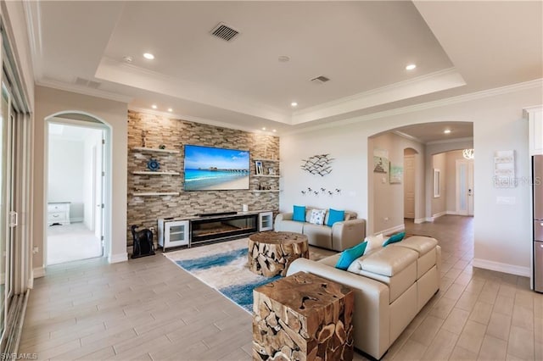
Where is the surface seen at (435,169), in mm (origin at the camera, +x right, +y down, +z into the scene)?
(6822, -476, 10570)

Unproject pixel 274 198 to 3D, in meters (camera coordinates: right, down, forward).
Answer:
(0.09, 0.55, 7.68)

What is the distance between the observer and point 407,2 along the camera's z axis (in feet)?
8.05

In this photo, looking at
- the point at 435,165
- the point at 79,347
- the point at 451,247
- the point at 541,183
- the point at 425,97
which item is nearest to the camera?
the point at 79,347

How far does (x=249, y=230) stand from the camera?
6.49 m

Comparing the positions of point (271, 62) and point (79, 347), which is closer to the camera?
point (79, 347)

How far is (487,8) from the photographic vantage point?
2227 millimetres

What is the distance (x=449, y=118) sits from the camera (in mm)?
4551

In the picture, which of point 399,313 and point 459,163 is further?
point 459,163

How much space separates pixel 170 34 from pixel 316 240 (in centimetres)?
449

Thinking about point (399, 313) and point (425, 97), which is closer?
point (399, 313)

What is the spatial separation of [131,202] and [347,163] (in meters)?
4.74

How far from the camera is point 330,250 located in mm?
5281

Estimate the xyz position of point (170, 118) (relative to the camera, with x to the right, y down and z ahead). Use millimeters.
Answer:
(-2177, -1350, 5508)

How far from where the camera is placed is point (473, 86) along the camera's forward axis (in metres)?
3.95

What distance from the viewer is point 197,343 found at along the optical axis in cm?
227

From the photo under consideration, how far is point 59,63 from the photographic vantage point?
3223 millimetres

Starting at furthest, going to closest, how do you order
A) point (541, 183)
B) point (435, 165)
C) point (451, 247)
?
1. point (435, 165)
2. point (451, 247)
3. point (541, 183)

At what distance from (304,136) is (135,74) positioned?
4365 millimetres

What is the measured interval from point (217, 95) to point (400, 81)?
3.33 metres

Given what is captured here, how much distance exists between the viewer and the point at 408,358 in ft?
6.71

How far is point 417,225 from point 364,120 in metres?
4.79

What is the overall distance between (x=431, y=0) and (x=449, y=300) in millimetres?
3187
